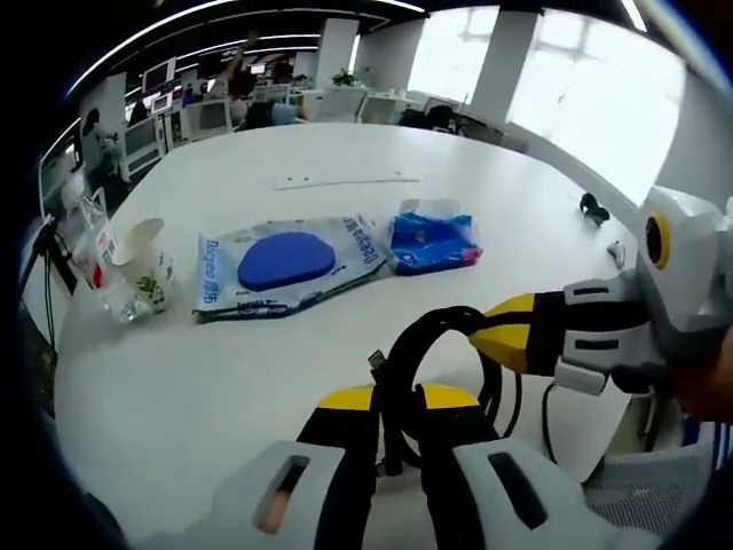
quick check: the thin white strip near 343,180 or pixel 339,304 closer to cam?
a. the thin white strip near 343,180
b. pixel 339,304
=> b.
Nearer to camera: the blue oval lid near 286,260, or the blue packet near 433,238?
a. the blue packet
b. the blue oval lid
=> b.
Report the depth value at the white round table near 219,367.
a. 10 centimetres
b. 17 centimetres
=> b.
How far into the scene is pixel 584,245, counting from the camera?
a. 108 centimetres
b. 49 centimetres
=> b.
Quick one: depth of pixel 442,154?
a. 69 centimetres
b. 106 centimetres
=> a.
